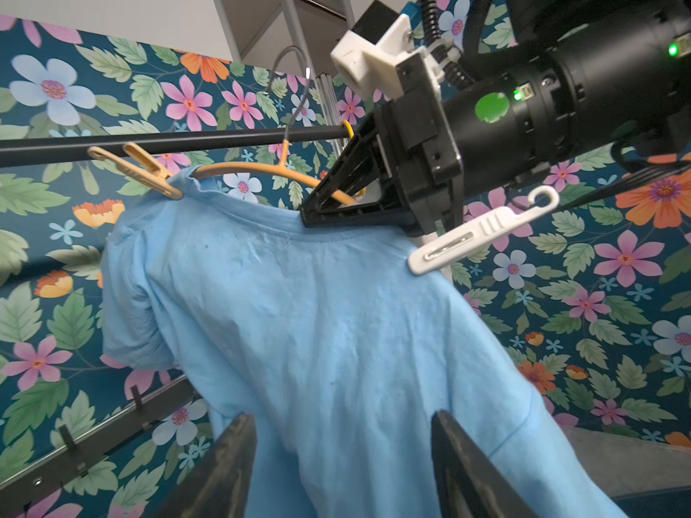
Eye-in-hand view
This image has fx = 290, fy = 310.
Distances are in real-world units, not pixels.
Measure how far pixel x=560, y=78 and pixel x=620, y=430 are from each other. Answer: 0.801 m.
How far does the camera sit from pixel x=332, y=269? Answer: 0.193 m.
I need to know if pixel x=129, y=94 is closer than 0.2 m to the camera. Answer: No.
